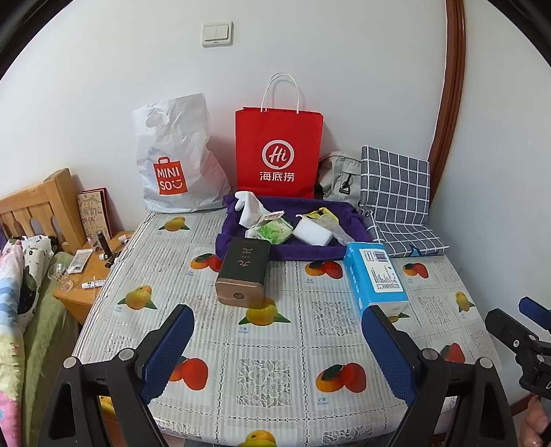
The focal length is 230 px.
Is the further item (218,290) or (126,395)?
(218,290)

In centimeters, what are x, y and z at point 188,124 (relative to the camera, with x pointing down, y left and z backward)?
(-23.3, 19.9, -45.9)

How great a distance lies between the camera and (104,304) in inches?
13.21

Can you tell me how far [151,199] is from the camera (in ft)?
1.92

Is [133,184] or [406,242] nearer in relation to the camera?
[406,242]

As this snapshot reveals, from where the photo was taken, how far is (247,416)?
22.2 cm

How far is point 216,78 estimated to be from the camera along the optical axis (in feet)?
1.84

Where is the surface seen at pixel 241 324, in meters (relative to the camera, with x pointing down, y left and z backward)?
(0.169, 0.058, -0.350)

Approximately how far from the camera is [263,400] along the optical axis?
244 mm

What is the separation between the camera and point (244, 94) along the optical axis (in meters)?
0.60

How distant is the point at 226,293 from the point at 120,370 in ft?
1.05

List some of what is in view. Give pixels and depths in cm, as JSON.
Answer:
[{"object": "white drawstring pouch", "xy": [250, 209], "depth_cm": 54.0}, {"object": "white rectangular sponge block", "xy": [313, 231], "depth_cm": 50.6}, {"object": "glossy fruit-print tablecloth", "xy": [267, 372], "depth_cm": 28.2}, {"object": "purple fabric tray", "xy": [306, 253], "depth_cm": 47.3}, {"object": "white plastic carrier bag", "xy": [175, 156], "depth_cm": 48.4}]

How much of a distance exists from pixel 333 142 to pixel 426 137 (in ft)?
1.26

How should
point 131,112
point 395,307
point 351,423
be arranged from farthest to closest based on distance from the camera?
point 131,112 > point 395,307 > point 351,423

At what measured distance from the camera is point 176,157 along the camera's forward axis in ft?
1.59

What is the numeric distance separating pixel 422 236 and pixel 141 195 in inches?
38.36

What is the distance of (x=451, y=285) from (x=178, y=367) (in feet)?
2.10

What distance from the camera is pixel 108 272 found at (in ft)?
2.00
